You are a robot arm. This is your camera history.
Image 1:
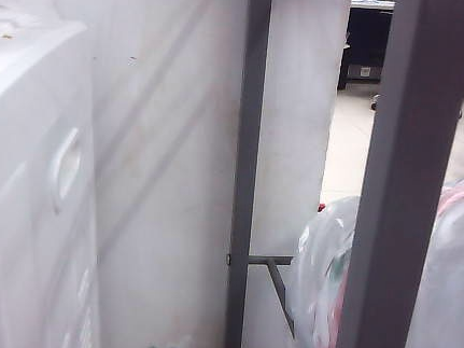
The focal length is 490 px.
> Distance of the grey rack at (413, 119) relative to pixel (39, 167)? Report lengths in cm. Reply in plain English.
Best guess: 20.9 centimetres.
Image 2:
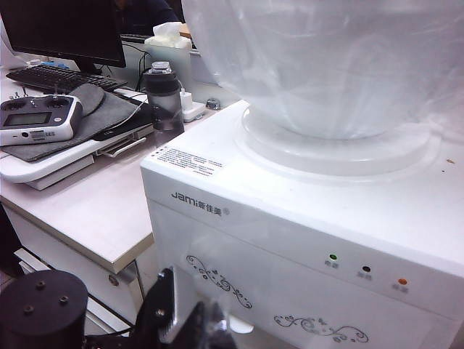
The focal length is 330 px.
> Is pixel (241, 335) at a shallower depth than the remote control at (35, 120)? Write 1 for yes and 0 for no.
1
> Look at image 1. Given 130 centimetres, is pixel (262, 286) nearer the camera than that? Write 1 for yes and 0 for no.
1
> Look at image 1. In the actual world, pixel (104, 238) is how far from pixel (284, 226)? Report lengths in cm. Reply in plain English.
About 20.3 centimetres.
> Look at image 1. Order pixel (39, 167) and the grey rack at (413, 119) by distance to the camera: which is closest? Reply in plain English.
Closer: the grey rack at (413, 119)
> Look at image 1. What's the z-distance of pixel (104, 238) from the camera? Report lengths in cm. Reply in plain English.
Maybe 54.6 centimetres.
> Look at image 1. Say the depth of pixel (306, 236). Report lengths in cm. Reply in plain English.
Approximately 48.6 centimetres.
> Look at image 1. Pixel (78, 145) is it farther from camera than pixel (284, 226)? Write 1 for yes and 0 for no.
0
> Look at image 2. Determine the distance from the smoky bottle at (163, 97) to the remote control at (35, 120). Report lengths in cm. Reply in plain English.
Looks like 26.8 centimetres.
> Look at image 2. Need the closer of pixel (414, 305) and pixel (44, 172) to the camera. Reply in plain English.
Pretty sure it's pixel (414, 305).
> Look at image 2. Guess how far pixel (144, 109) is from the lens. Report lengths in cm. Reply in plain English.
The camera is 84.2 centimetres from pixel (144, 109).
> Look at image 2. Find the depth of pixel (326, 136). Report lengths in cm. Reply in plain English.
Its depth is about 30.1 centimetres.
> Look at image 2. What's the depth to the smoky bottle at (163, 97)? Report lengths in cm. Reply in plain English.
I'd say 70.2 centimetres.
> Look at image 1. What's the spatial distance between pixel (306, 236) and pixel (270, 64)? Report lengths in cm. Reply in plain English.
That's roughly 17.1 centimetres.
